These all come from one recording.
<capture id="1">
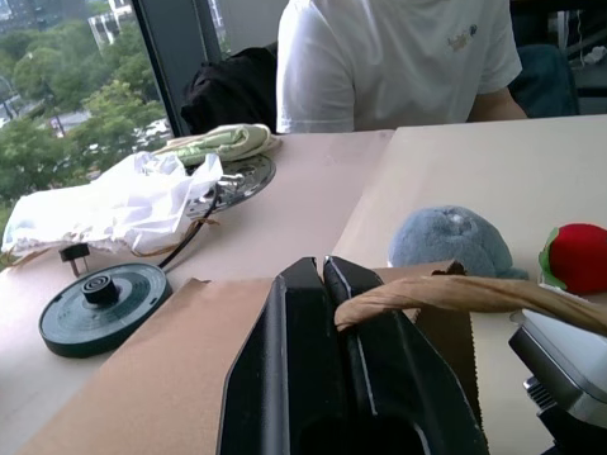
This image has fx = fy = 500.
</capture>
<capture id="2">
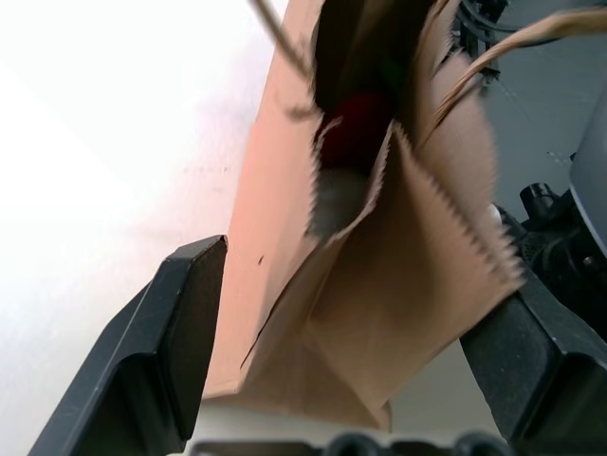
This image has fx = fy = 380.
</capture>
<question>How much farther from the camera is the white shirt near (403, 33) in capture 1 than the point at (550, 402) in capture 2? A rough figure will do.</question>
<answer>74 cm</answer>
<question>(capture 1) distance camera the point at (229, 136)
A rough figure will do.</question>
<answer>Approx. 71 cm</answer>
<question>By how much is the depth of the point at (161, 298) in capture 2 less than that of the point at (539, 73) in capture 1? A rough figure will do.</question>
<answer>98 cm</answer>
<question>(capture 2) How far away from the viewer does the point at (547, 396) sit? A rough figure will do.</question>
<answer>Approx. 6 cm</answer>
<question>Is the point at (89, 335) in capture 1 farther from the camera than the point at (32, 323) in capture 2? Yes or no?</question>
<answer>Yes</answer>
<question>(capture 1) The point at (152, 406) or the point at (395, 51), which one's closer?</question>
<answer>The point at (152, 406)</answer>
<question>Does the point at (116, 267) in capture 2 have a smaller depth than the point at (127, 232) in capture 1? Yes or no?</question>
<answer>Yes</answer>
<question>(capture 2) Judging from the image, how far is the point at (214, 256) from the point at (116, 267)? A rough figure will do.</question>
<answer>Approx. 13 cm</answer>
